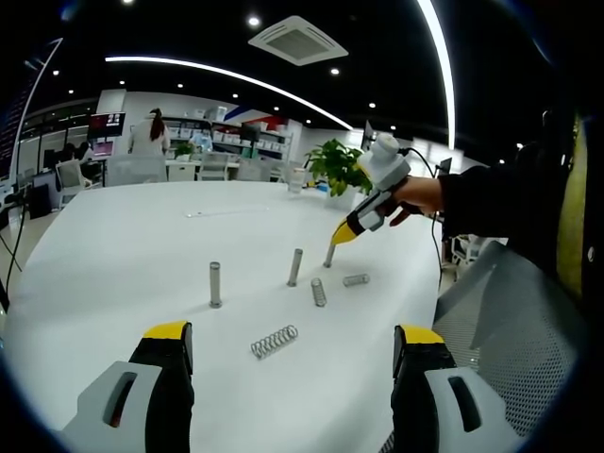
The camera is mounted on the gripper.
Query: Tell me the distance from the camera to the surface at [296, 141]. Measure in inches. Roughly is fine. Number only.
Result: 261
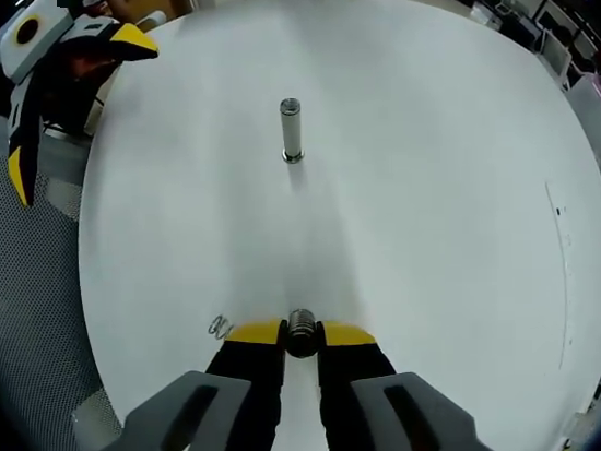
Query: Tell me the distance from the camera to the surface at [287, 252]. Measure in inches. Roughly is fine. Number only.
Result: 6
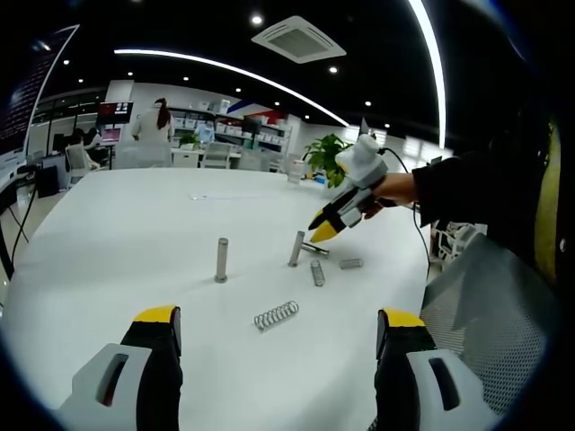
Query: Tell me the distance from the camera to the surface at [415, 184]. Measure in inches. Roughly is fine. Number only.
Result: 10
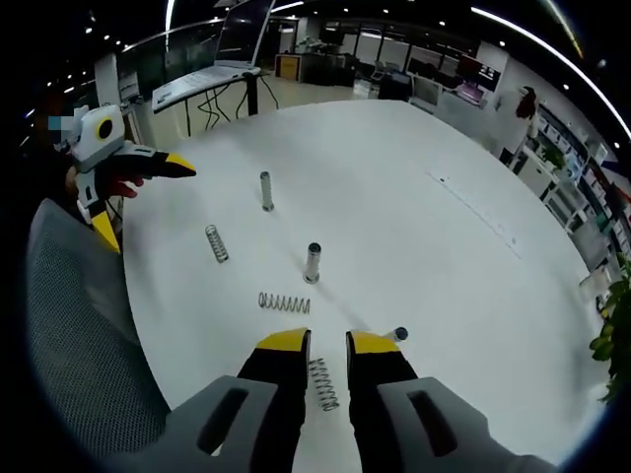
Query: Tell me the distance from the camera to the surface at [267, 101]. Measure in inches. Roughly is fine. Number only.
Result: 113
